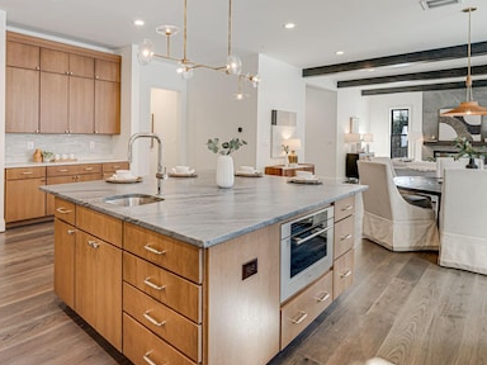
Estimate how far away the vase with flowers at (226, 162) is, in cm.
241.4
